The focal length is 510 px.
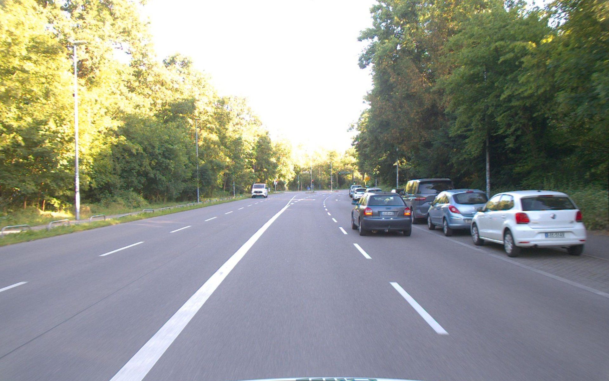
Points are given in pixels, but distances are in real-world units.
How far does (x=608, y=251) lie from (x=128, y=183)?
115 feet

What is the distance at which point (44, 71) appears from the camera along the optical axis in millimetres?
30702

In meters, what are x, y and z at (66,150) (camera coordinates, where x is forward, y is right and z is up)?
(26.80, -12.74, 1.84)

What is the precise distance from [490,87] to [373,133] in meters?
18.0

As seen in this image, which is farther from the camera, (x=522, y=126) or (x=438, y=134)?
(x=438, y=134)

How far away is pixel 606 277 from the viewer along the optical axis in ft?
29.6

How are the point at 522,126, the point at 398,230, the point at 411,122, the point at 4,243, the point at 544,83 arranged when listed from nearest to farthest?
the point at 4,243 → the point at 398,230 → the point at 544,83 → the point at 522,126 → the point at 411,122

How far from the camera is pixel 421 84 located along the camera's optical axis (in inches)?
1376

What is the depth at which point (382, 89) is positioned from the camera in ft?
134

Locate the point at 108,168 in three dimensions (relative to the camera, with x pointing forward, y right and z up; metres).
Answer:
(33.93, -13.32, 1.21)

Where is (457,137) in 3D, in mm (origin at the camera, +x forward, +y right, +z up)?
(26863, 7745, 2509)

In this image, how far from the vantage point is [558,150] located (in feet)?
85.7

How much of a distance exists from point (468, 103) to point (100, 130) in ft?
73.1

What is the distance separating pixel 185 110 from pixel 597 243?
44.2 m

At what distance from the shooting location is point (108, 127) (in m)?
32.7

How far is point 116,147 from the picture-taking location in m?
35.0

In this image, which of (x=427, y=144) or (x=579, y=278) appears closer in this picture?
(x=579, y=278)

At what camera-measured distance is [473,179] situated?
2848 centimetres

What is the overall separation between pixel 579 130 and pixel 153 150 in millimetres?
29778

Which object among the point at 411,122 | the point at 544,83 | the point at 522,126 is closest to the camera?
the point at 544,83

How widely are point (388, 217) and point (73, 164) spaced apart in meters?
18.4

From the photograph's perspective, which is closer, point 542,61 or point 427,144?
point 542,61

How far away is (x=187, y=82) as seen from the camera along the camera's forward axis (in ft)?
177
